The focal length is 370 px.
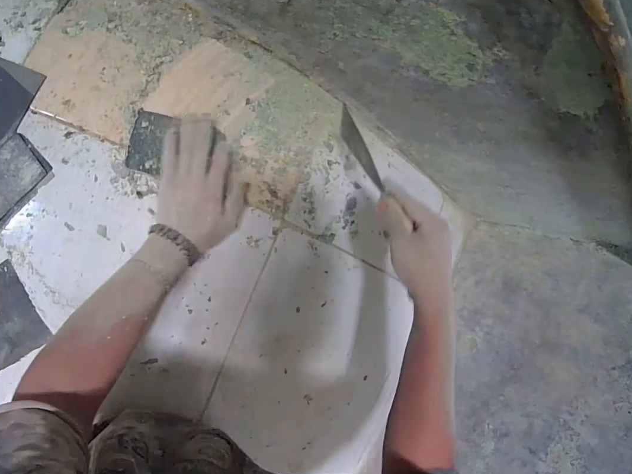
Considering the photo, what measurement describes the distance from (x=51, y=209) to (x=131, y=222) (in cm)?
10.1

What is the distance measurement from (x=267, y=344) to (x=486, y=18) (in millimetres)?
484

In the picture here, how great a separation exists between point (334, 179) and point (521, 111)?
0.29 m

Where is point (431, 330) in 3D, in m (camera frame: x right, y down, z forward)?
(0.112, 0.085, 0.329)

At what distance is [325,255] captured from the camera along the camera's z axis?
54.7 cm

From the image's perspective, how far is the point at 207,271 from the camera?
451mm

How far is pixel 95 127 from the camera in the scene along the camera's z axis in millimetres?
357

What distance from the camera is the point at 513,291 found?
1.984 feet

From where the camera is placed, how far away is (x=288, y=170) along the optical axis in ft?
1.62

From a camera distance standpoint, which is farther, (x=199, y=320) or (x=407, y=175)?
(x=407, y=175)

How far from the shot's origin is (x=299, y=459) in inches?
22.25

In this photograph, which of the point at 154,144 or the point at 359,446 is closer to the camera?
the point at 154,144

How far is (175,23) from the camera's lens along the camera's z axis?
15.23 inches

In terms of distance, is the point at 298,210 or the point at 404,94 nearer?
the point at 404,94

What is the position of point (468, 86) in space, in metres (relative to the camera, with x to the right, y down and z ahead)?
(0.175, -0.171, 0.361)

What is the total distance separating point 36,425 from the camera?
6.65 inches

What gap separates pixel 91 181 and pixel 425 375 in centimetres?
42.0

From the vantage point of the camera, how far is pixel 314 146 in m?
0.51

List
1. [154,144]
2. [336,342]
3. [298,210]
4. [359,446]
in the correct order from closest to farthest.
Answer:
[154,144] < [298,210] < [336,342] < [359,446]

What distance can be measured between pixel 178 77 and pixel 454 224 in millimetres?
574

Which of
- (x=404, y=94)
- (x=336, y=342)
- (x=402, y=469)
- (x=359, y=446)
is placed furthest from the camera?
(x=359, y=446)

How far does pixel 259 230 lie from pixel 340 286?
16.6cm

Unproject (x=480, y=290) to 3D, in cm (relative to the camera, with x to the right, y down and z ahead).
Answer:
(32.5, 9.3, 65.9)
